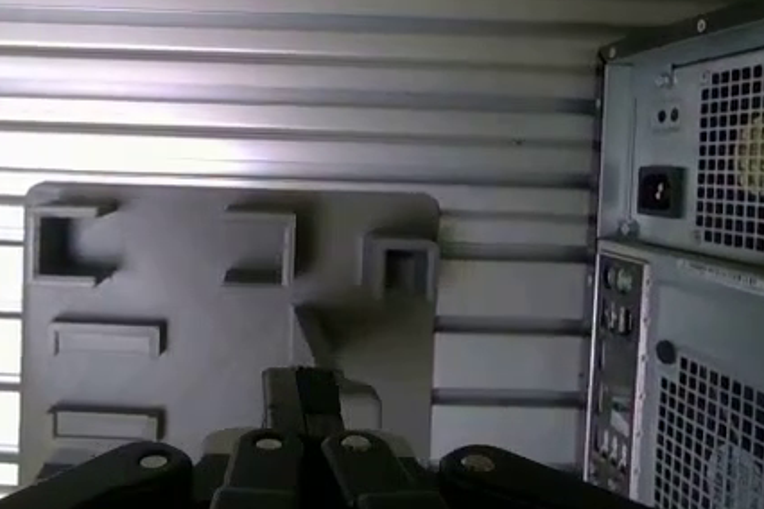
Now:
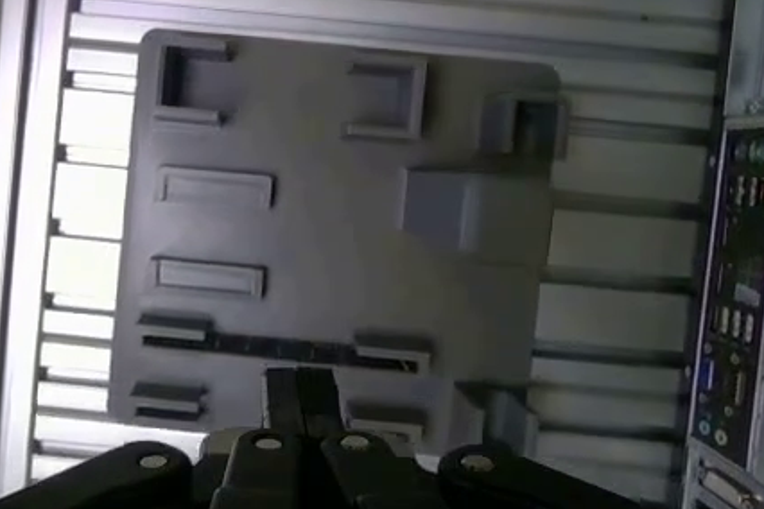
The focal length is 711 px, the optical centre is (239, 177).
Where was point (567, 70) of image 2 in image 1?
[447, 198]
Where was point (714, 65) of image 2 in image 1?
[588, 185]
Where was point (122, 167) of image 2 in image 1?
[19, 317]
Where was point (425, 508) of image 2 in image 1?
on the gripper
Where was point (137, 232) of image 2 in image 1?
[33, 385]
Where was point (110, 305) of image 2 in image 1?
[14, 452]
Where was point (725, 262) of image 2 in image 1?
[603, 383]
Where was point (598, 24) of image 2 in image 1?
[473, 151]
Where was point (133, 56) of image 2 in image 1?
[20, 208]
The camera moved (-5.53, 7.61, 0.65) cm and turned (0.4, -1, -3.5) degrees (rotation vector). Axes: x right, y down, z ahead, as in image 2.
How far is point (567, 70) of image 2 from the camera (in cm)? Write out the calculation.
Same point in image 1: (447, 198)
Lens distortion: small
With the camera's turn undone = (447, 198) rotated by (-0.4, 1, 3.5) degrees = (459, 216)
Disparity in y = 216 − 70 = 146 px
Pixels from centre = 216 − 177 = 39 px
Depth = (focal length × move down − pixels from centre × move ahead) ÷ disparity = (711 × 7.61 − 39 × 0.65) ÷ 146 = (5410.71 − 25.35) ÷ 146 = 5385.36 ÷ 146 = 36.9 cm
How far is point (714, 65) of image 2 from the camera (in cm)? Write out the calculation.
Same point in image 1: (588, 185)
Lens distortion: small
With the camera's turn undone = (588, 185) rotated by (-0.4, 1, 3.5) degrees = (602, 212)
Disparity in y = 212 − 65 = 147 px
Pixels from centre = 212 − 177 = 35 px
Depth = (focal length × move down − pixels from centre × move ahead) ÷ disparity = (711 × 7.61 − 35 × 0.65) ÷ 147 = (5410.71 − 22.75) ÷ 147 = 5387.96 ÷ 147 = 36.7 cm
